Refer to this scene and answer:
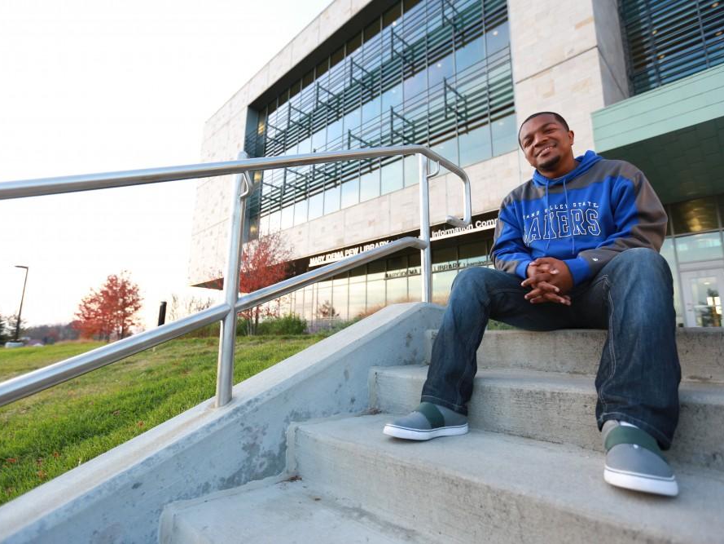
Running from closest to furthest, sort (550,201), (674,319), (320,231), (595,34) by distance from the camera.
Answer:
1. (674,319)
2. (550,201)
3. (595,34)
4. (320,231)

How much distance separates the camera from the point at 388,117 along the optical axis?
15.1 meters

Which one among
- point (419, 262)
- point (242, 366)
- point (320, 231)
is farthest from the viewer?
point (320, 231)

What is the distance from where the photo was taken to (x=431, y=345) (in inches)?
85.5

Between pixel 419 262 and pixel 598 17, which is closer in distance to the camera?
pixel 598 17

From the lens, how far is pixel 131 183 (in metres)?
1.21

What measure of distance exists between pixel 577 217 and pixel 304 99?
20365 millimetres

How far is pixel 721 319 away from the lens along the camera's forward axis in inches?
341

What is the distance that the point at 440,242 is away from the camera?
13216mm

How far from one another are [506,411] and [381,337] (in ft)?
2.43

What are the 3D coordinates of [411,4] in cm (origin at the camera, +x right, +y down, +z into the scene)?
(196, -1063, 1485)

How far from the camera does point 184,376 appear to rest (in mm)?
3867

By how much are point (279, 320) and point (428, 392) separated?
1095 cm

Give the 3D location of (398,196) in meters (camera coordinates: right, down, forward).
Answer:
(1.30, -2.67, 13.30)

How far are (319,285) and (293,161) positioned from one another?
53.7ft

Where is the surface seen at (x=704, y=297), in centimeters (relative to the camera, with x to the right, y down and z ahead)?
(804, 60, 887)

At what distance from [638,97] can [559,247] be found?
6398mm

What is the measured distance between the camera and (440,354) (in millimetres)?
1512

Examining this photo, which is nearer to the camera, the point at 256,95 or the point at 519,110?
the point at 519,110

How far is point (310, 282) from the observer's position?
1.75 meters

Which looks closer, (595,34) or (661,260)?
(661,260)

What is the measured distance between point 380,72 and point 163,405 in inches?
630

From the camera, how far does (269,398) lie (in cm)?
146
